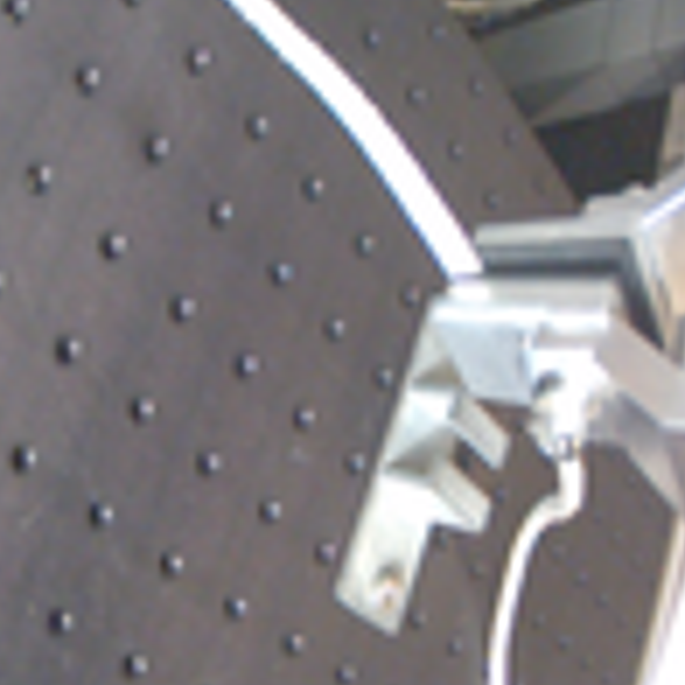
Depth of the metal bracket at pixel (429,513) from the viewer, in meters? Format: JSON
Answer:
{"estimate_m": 0.262}
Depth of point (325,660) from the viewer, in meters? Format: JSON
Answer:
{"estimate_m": 0.245}
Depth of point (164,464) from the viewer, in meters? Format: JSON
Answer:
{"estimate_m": 0.209}
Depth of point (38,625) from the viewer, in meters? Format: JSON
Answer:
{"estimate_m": 0.185}
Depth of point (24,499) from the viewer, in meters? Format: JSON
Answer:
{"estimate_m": 0.183}
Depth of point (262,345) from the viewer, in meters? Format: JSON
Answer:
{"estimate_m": 0.229}
